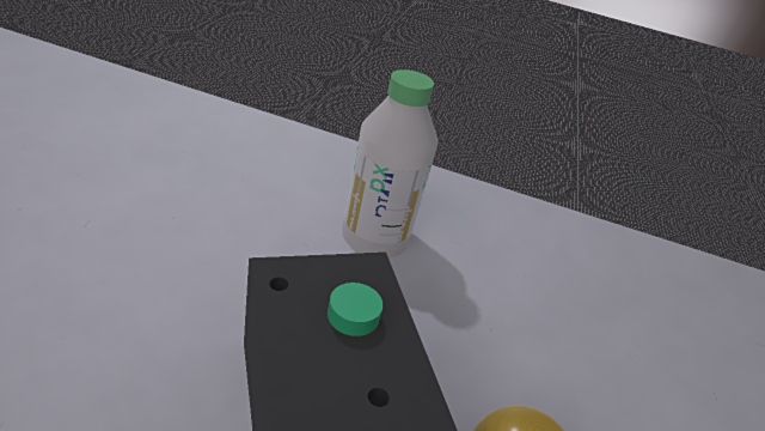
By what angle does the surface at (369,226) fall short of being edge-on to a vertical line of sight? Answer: approx. 0°
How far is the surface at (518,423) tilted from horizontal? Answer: approx. 23°
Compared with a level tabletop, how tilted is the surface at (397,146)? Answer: approx. 62°
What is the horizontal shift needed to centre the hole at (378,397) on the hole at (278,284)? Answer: approx. 3 inches
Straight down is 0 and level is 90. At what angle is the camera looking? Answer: approx. 54°
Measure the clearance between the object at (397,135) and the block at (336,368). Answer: approx. 3 inches
